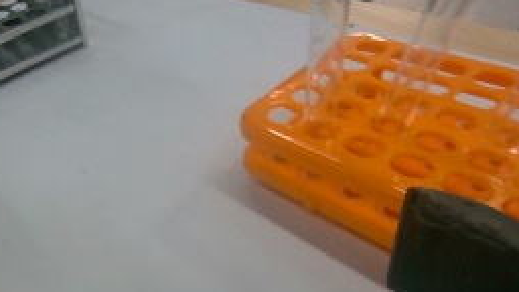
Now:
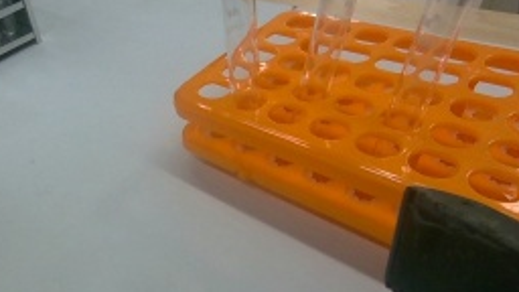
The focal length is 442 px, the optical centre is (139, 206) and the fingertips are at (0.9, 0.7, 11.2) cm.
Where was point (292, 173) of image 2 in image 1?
[363, 206]
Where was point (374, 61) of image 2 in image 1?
[453, 95]
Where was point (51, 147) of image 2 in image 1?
[102, 158]
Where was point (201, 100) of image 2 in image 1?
[270, 124]
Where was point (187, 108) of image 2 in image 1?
[252, 130]
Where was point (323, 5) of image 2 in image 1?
[416, 33]
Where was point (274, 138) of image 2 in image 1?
[342, 168]
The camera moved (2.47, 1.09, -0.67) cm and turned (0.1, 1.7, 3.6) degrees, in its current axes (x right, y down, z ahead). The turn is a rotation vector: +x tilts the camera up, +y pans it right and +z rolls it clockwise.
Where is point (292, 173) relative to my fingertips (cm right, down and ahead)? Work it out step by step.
In image 1: (363, 206)
Lens distortion: small
Without the rotation = (363, 206) rotated by (-0.1, -1.7, -3.6) degrees = (346, 193)
Disparity in x = 346 - 292 = 54 px
Pixels from centre = 346 - 139 = 207 px
Depth = (focal length * move right - pixels from centre * move ahead) / disparity = (442 * 2.47 - 207 * (-0.67)) / 54 = (1091.74 - (-138.69)) / 54 = 1230.43 / 54 = 22.8 cm
Right of the camera = (x - centre x) * depth / focal length = (292 - 139) * 22.8 / 442 = 7.9 cm
Down from the camera = (y - centre y) * depth / focal length = (173 - 206) * 22.8 / 442 = -1.7 cm
Offset = (right, down, depth) - fingertips = (7.9, -1.7, 22.8) - (0.9, 0.7, 11.2) = (7.0, -2.4, 11.6) cm
Between the fingers? no
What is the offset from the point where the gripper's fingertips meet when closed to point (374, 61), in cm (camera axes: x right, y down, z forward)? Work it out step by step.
In image 1: (453, 95)
Lens distortion: small
Without the rotation = (453, 95) rotated by (-0.1, -1.7, -3.6) degrees = (426, 79)
Disparity in x = 426 - 374 = 52 px
Pixels from centre = 426 - 139 = 287 px
Depth = (focal length * move right - pixels from centre * move ahead) / disparity = (442 * 2.47 - 287 * (-0.67)) / 52 = (1091.74 - (-192.29)) / 52 = 1284.03 / 52 = 24.7 cm
Right of the camera = (x - centre x) * depth / focal length = (374 - 139) * 24.7 / 442 = 13.1 cm
Down from the camera = (y - centre y) * depth / focal length = (61 - 206) * 24.7 / 442 = -8.1 cm
Offset = (right, down, depth) - fingertips = (13.1, -8.1, 24.7) - (0.9, 0.7, 11.2) = (12.2, -8.8, 13.5) cm
Between the fingers? no
